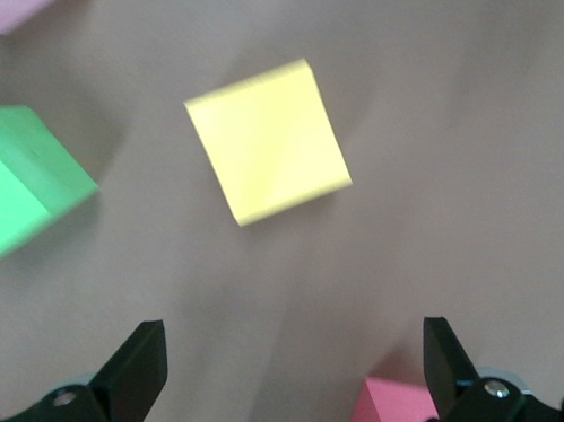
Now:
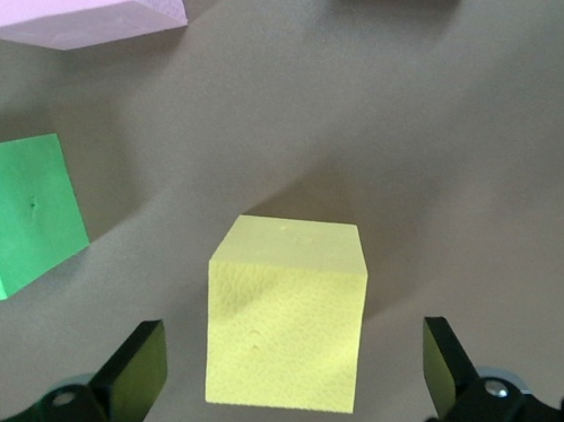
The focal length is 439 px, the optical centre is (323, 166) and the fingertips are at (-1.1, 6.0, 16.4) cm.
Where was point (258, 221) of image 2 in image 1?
[223, 96]
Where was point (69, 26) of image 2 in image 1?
out of view
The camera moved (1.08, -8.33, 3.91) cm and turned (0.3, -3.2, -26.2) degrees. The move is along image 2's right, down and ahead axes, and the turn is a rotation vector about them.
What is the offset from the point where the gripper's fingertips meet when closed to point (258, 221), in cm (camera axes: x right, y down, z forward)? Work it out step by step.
Match in image 1: (223, 96)
Lens distortion: small
Corrected for the turn = (223, 96) rotated by (-0.3, 3.2, 26.2) degrees = (288, 68)
Parallax in y = 68 - 221 = -153 px
Pixels from centre = 68 - 166 = -98 px
Depth = (focal length * move down - pixels from centre * move ahead) / parallax = (439 * (-8.33) - (-98) * 3.91) / (-153) = (-3656.87 - (-383.18)) / (-153) = -3273.69 / (-153) = 21.4 cm
Right of the camera = (x - centre x) * depth / focal length = (258 - 323) * 21.4 / 439 = -3.2 cm
Down from the camera = (y - centre y) * depth / focal length = (221 - 166) * 21.4 / 439 = 2.7 cm
From the fingertips = (right, down, depth) - fingertips = (-3.2, 2.7, 21.4) - (-1.1, 6.0, 16.4) = (-2.1, -3.3, 5.0) cm
Between the fingers? no
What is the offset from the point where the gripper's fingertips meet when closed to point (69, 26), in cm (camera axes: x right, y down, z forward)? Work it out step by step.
Match in image 1: out of view, so can't triangulate
Estimated depth: about 16.7 cm
Right of the camera: about -9.8 cm
Down from the camera: about -5.4 cm
From the fingertips = (right, down, depth) - fingertips = (-9.8, -5.4, 16.7) - (-1.1, 6.0, 16.4) = (-8.7, -11.4, 0.3) cm
Between the fingers? no
